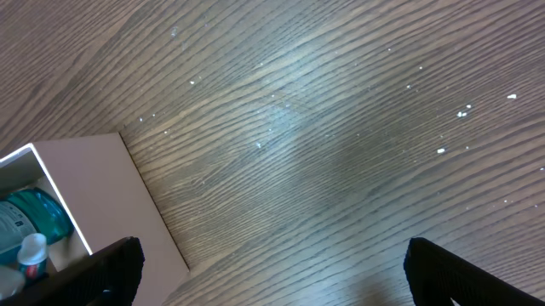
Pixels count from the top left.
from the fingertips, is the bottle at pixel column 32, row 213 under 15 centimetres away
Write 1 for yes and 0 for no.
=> 0
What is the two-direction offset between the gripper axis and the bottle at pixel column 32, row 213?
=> 27.7 centimetres left; 12.7 centimetres down
